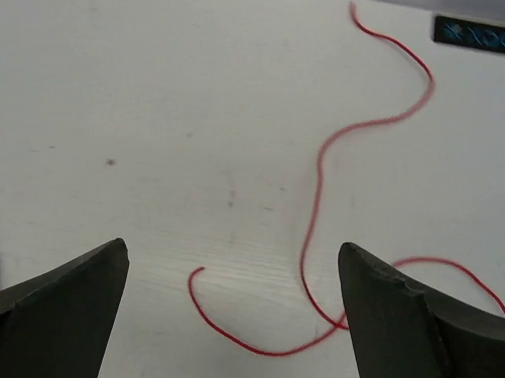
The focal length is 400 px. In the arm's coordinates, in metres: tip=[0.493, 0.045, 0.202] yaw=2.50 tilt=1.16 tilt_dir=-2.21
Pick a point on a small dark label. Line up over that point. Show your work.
Small dark label: pixel (453, 31)
Where the gripper would land: (240, 287)
Offset right in the picture ~ 0.207 m
Offset up in the picture ~ 0.251 m
Picture right, in the arm's axes = (cos(yaw), sin(yaw)) = (cos(2.50), sin(2.50)) = (-0.801, 0.598)
Picture up, in the arm's axes = (-sin(yaw), cos(yaw)) = (-0.598, -0.801)
Move = offset right * picture right + offset up * picture up = 0.207 * (-0.801, 0.598) + 0.251 * (-0.598, -0.801) = (-0.316, -0.077) m
Goal = tip + move = (0.493, 0.045) + (-0.316, -0.077) = (0.177, -0.032) m
Length of the move = sqrt((-0.316)**2 + (-0.077)**2) = 0.325 m
Already lined up (within 0.02 m)? 0.325 >= 0.02, so no
